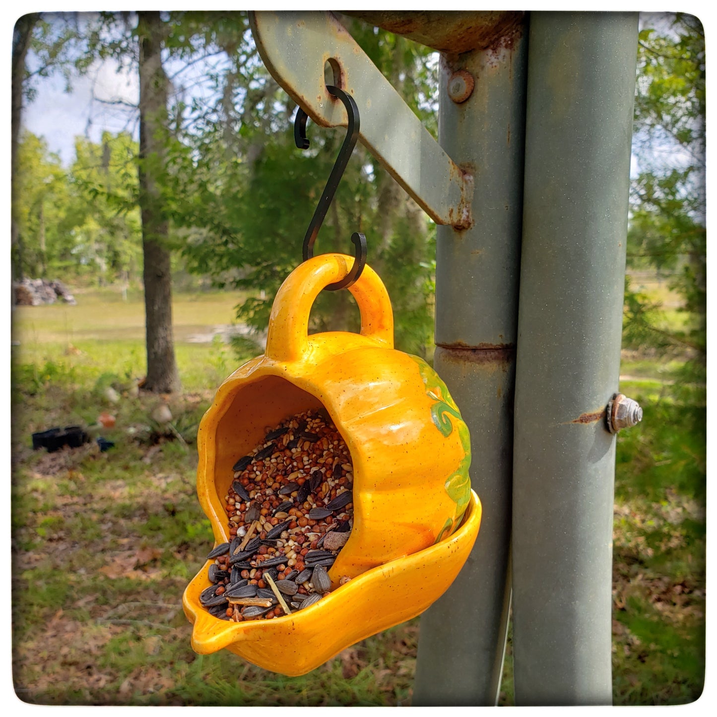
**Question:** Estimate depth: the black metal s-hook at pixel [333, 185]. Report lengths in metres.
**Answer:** Around 0.465 m.

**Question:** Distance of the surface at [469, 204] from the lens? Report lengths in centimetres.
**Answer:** Estimated at 54.7 cm.

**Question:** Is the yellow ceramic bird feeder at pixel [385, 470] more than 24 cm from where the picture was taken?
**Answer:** yes

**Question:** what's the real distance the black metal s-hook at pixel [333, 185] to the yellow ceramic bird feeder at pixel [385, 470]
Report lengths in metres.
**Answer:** Roughly 0.144 m in a straight line.

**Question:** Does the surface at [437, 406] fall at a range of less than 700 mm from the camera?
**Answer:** yes

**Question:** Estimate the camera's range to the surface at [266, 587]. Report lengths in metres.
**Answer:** Depth: 0.461 m.

